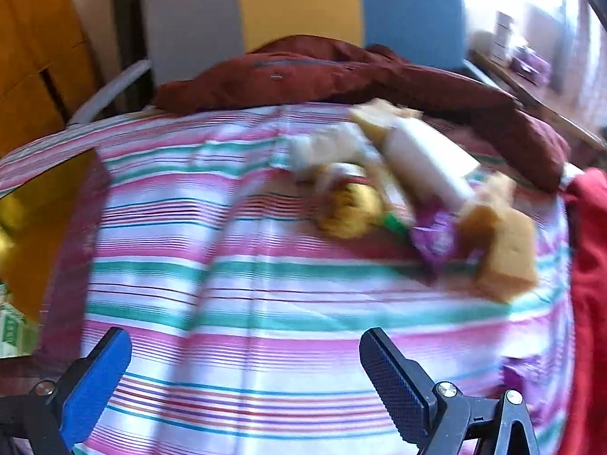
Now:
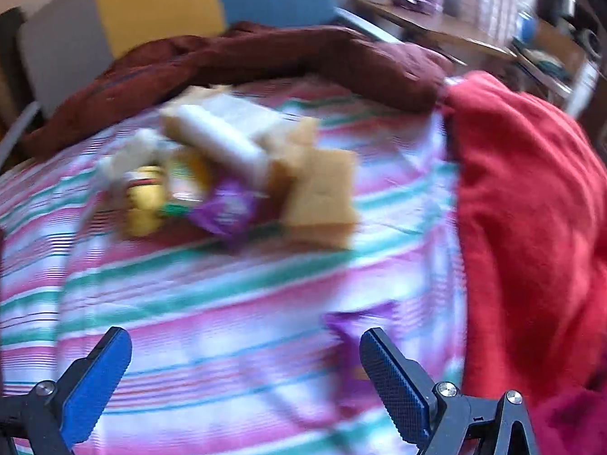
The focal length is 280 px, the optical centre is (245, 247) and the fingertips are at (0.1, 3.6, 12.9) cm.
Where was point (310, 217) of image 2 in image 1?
[506, 267]
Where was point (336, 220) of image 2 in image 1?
[524, 276]
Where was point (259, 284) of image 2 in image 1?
[451, 319]
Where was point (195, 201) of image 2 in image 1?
[411, 220]
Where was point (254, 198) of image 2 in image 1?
[457, 234]
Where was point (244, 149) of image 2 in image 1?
[459, 186]
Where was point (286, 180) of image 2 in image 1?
[486, 227]
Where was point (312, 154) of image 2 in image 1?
[508, 210]
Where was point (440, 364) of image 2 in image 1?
[551, 412]
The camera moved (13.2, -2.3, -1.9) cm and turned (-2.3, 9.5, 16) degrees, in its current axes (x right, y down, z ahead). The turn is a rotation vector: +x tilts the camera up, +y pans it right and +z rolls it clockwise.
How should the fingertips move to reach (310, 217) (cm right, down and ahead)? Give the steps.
In image 1: (506, 267)
Lens distortion: too large to triangulate
Depth by eye ≈ 19.9 cm
Right of the camera ≈ 4.8 cm
Down from the camera ≈ -2.2 cm
Offset = (right, down, depth) − fingertips = (4.8, -2.2, 19.9) − (0.1, 3.6, 12.9) = (4.7, -5.8, 7.0) cm
Would closing now pinch that exact spot? no
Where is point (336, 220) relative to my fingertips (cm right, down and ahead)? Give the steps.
In image 1: (524, 276)
Lens distortion: too large to triangulate
Depth by eye ≈ 19.0 cm
Right of the camera ≈ 6.5 cm
Down from the camera ≈ -1.9 cm
Offset = (right, down, depth) − fingertips = (6.5, -1.9, 19.0) − (0.1, 3.6, 12.9) = (6.4, -5.5, 6.1) cm
Would closing now pinch that exact spot? no
